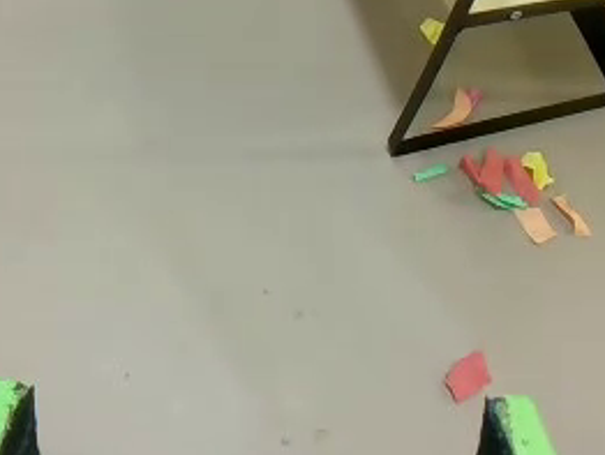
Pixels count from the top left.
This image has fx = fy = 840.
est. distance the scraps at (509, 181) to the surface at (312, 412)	20 centimetres
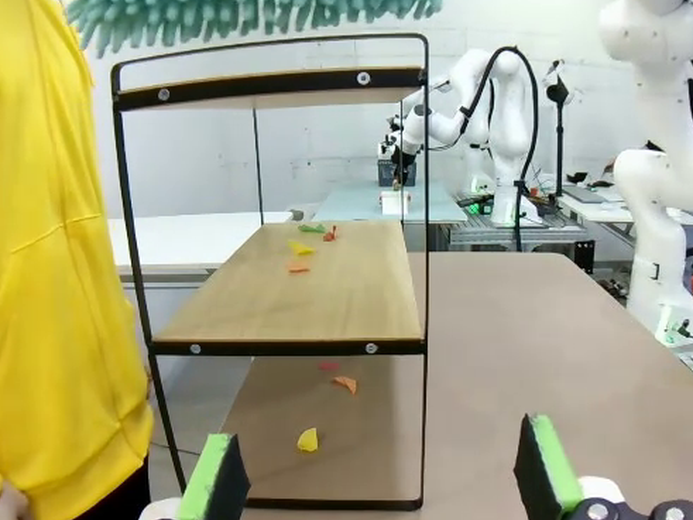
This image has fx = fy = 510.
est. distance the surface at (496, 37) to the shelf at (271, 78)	354 centimetres
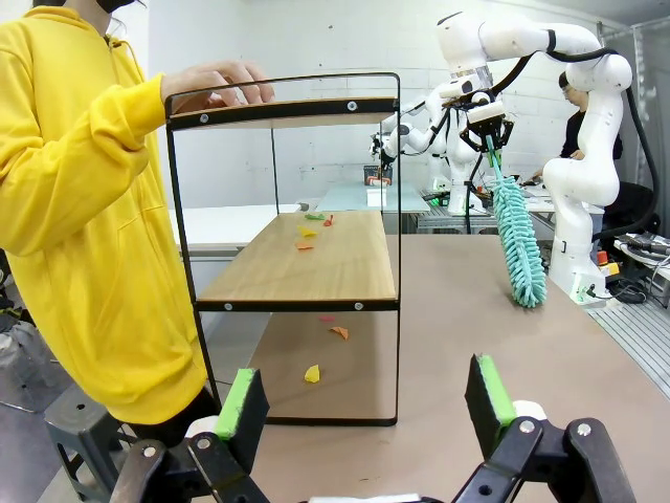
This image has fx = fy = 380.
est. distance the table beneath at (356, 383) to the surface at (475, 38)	69 centimetres
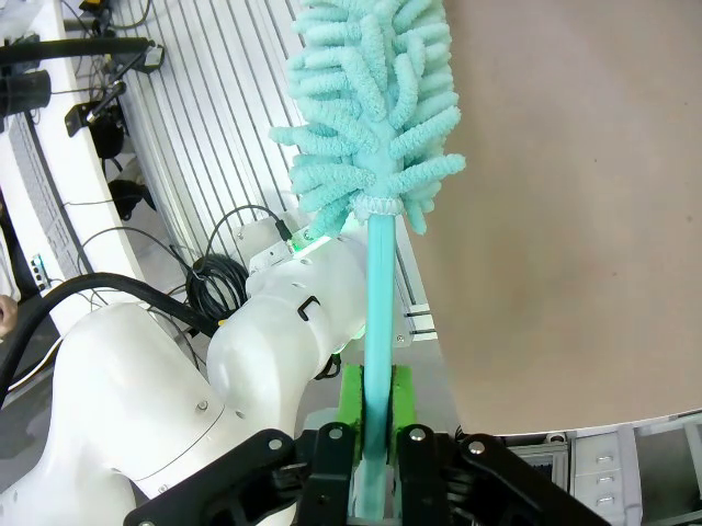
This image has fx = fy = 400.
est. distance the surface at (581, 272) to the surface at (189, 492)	33 centimetres
